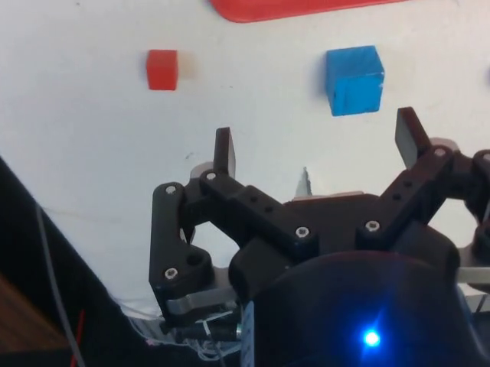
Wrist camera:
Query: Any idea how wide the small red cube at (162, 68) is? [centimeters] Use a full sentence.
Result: The true width of the small red cube at (162, 68) is 3.0 cm.
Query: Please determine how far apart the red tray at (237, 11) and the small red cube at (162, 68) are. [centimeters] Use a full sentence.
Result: Between the red tray at (237, 11) and the small red cube at (162, 68), the distance is 9.2 cm.
